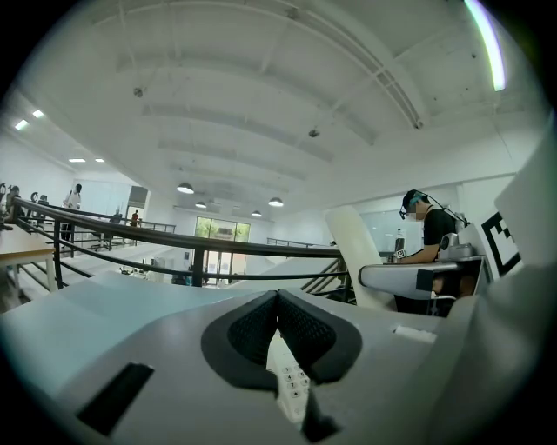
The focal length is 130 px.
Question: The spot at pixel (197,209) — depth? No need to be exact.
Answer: 5.87 m

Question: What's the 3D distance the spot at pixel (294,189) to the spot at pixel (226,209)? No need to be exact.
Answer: 3.38 m

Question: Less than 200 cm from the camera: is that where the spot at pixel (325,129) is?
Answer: No

